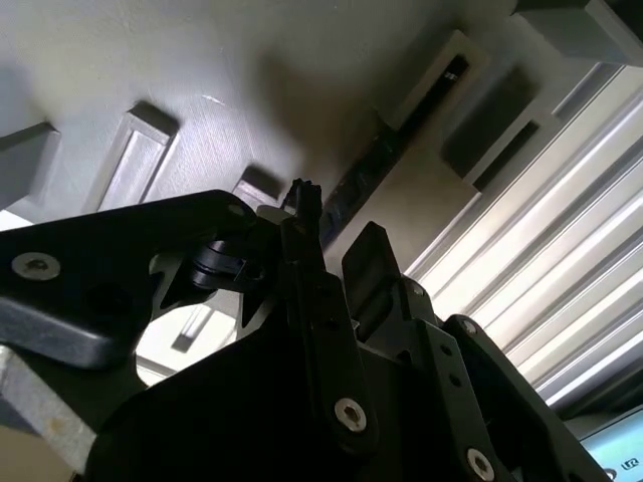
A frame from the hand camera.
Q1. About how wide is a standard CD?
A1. A standard CD is 12 centimetres across.

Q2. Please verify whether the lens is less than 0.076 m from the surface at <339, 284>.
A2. No.

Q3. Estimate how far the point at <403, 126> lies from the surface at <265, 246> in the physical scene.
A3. 0.069 m.

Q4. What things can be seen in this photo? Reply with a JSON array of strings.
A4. ["black gripper", "screws", "grey surface", "raised grey pieces", "dark slot or strip", "ribbed metal strips", "part of a lit screen"]

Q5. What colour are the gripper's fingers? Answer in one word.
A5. Black

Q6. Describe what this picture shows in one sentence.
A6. A black robot gripper is seen close up over a grey surface with several raised metal or plastic pieces, with bright ribbed metal strips to the right and part of a lit screen in the lower right corner.

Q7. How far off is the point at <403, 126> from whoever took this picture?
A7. 0.139 m.

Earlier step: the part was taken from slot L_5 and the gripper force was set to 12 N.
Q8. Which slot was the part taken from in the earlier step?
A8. The part was taken from slot L_5.

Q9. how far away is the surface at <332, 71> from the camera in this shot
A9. 0.147 m.

